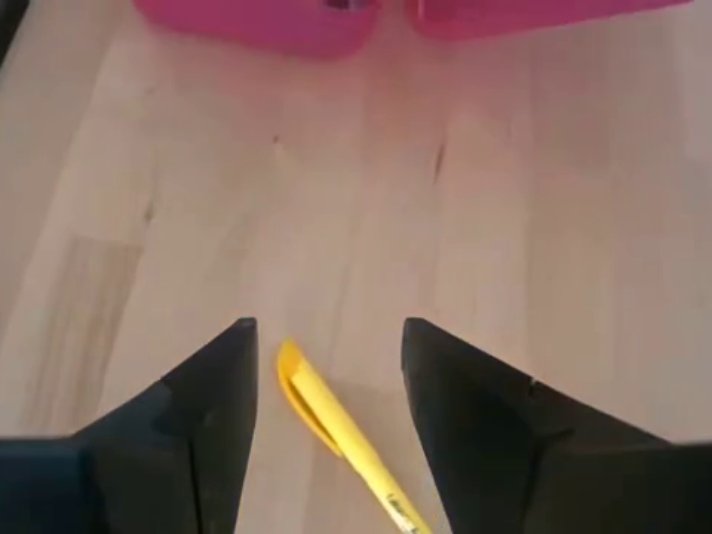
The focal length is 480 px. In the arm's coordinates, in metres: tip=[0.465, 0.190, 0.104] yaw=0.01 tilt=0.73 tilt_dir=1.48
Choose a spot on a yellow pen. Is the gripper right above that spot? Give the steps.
Yellow pen: pixel (328, 416)
Spot straight below the gripper: (292, 392)
Offset right in the picture ≈ 0.015 m
Offset up in the picture ≈ -0.009 m
Picture right, in the arm's axes = (cos(yaw), sin(yaw)) = (cos(0.01), sin(0.01)) = (1.000, 0.010)
Picture up, in the arm's axes = (-sin(yaw), cos(yaw)) = (-0.010, 1.000)
Move = offset right · picture right + offset up · picture up = 0.015 · (1.000, 0.010) + (-0.009) · (-0.010, 1.000) = (0.015, -0.009) m
Target = tip + move = (0.465, 0.190) + (0.015, -0.009) = (0.480, 0.181) m
Distance to move = √(0.015² + (-0.009)²) = 0.017 m
Lined up (within 0.02 m)? 0.017 < 0.02, so yes
